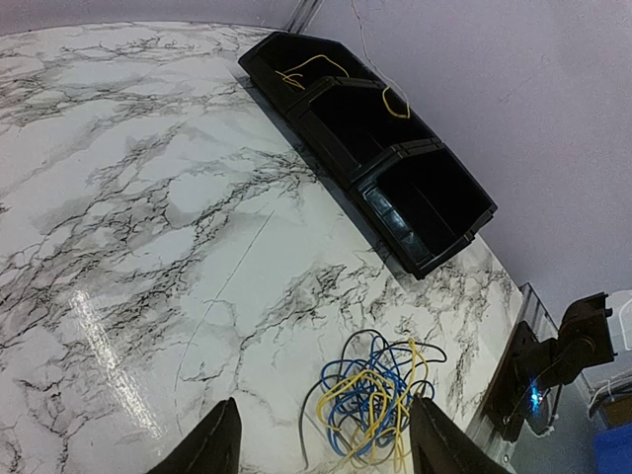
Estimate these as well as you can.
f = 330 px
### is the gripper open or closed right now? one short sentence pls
The gripper is open.

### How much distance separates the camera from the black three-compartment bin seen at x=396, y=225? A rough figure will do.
34 cm

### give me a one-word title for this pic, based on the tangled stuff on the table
Cables

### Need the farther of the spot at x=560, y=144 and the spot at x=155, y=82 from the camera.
the spot at x=560, y=144

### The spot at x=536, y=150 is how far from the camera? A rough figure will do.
45 cm

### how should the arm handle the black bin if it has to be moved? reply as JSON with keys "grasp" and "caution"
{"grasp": "pinch a rim or wall of the bin", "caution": "keep it level and watch for the yellow strands hanging in it"}

